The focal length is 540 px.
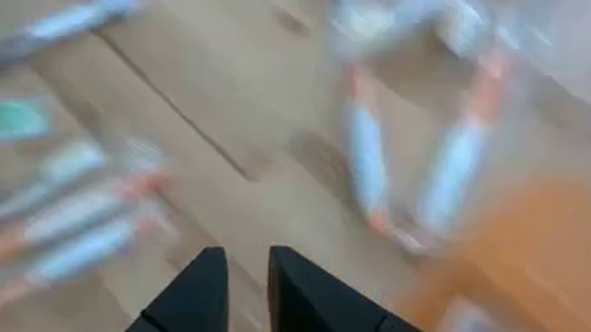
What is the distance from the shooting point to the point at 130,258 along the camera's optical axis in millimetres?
257

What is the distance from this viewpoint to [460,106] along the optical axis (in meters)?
0.284

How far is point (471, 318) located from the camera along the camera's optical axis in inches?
9.51

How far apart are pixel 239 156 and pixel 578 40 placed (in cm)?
18.0

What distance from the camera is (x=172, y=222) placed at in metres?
0.264

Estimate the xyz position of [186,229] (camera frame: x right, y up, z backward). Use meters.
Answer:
(-0.055, -0.032, -0.263)

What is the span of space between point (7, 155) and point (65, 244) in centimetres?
6.8

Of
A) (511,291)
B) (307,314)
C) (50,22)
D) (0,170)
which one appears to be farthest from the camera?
(50,22)

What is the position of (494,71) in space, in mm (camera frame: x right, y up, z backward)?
(97, 47, -289)

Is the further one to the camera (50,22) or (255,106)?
(50,22)

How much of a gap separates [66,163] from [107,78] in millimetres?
57

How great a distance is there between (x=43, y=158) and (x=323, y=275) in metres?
0.239

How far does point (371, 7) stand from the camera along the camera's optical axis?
1.026 ft

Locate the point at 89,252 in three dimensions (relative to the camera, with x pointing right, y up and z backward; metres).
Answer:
(-0.104, -0.044, -0.259)

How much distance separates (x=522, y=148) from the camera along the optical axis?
0.274 m

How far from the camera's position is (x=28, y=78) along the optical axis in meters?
0.305

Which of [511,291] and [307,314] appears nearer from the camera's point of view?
[307,314]

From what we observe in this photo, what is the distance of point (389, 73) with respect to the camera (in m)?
0.294

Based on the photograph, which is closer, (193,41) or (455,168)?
(455,168)

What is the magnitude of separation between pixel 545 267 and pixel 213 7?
0.220 metres

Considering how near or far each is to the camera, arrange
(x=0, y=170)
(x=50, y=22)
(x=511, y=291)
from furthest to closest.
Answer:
1. (x=50, y=22)
2. (x=0, y=170)
3. (x=511, y=291)

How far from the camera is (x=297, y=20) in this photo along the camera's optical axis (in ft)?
1.024

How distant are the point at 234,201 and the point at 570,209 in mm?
152
